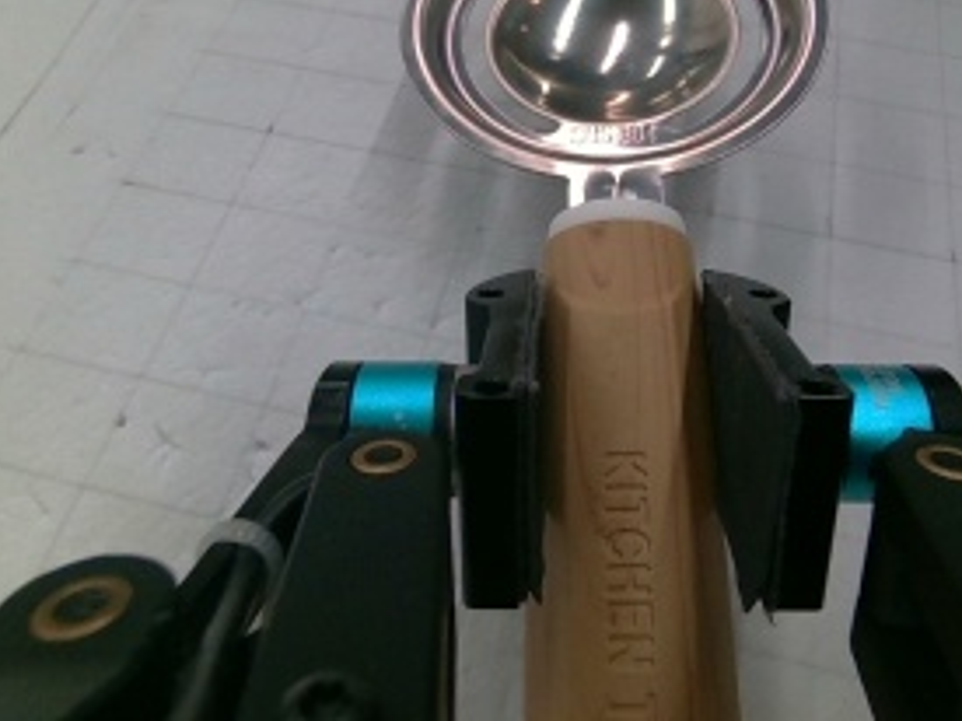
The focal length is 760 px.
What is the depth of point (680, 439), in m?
0.080
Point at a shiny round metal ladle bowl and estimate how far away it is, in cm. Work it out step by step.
Location: (613, 26)
Endpoints: (404, 31), (823, 31)
Size in pixels = 823 - 404 = 419 px
Real size ~ 6.8 cm
Depth = focal length * real size / size in pixels = 760 * 6.8 / 419 = 12.3 cm
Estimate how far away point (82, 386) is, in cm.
13.3
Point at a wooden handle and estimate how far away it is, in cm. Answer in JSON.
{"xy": [631, 659], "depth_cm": 7.1}
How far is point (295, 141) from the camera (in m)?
0.161
